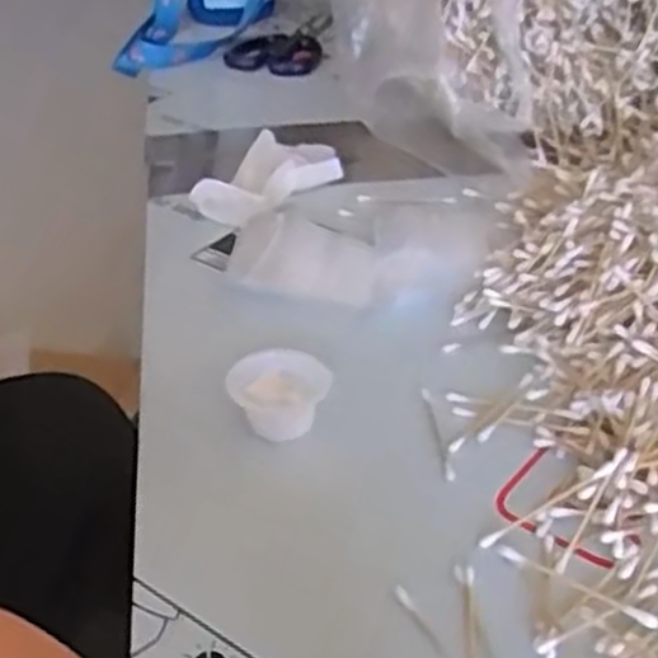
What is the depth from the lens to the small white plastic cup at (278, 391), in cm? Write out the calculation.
Edges: (224, 386), (331, 386)
Real size across the line of sight: about 5.8 cm
Size in the image = 331 - 224 = 107 px
Focal length: about 980 px
Distance from the camera = focal length * real size / size in the image = 980 * 5.8 / 107 = 53.1 cm
